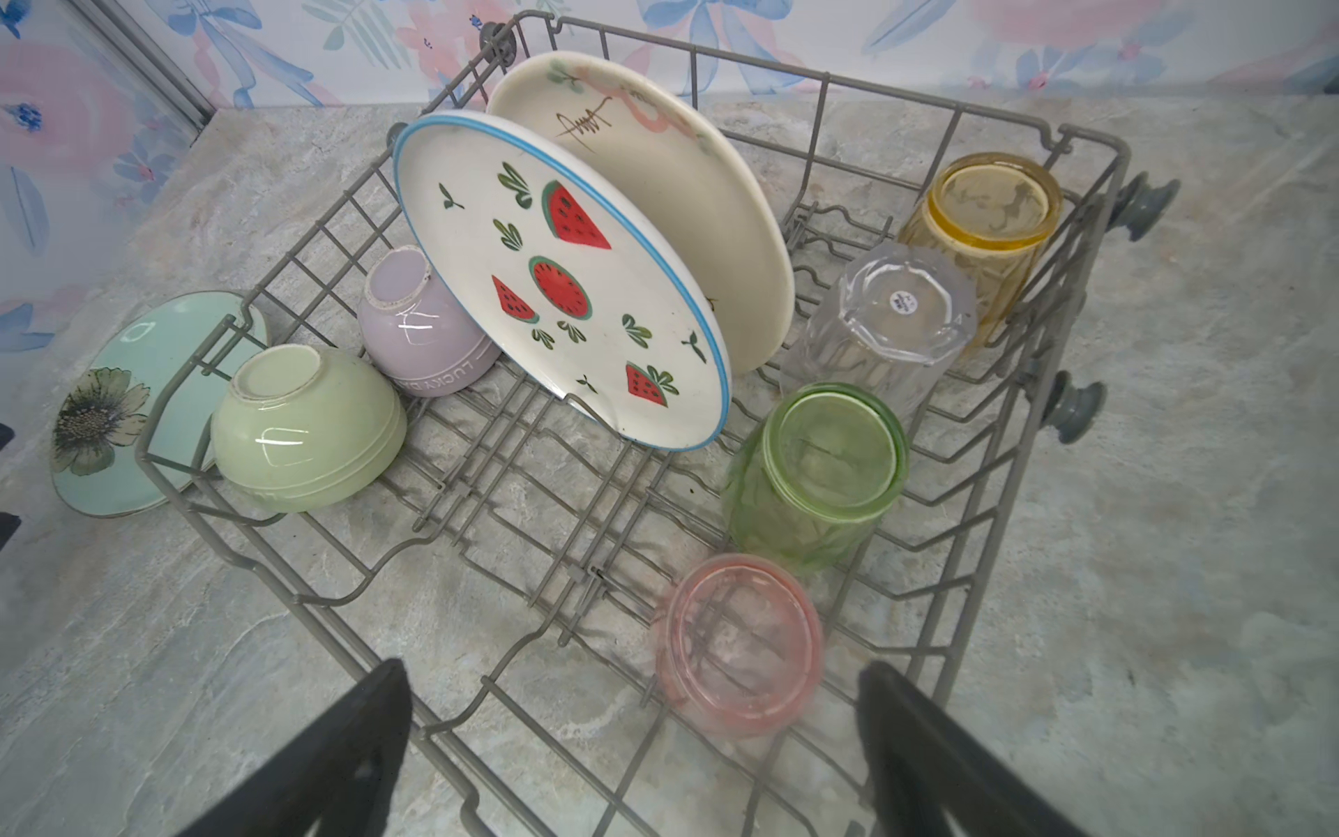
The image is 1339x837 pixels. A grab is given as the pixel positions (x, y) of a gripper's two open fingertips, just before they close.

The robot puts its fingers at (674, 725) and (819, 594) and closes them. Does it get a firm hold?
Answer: Yes

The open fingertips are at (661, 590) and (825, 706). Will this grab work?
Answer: Yes

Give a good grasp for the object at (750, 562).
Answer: [[727, 538], [749, 762]]

